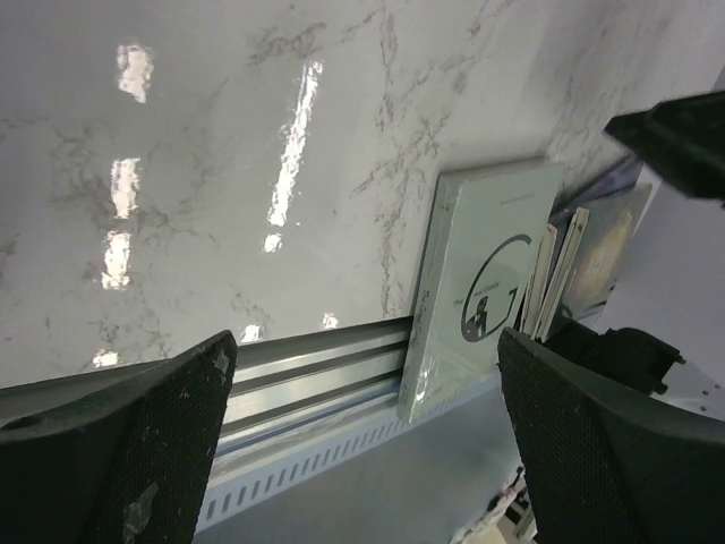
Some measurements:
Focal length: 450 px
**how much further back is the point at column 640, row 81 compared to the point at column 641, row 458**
15.1 inches

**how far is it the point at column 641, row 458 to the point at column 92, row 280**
7.3 inches

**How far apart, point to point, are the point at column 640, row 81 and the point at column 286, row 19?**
16.7 inches

